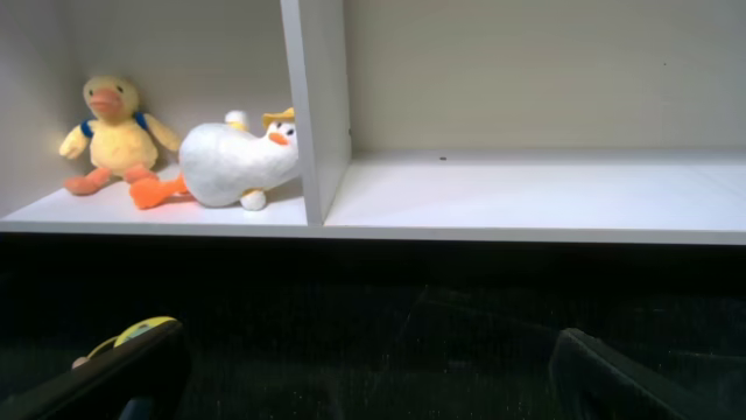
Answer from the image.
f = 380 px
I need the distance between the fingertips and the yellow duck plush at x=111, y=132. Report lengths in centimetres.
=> about 41.7cm
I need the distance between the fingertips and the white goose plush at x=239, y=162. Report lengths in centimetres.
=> about 26.5cm
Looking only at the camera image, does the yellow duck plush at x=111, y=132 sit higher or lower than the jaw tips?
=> higher
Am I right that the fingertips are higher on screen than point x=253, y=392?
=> yes
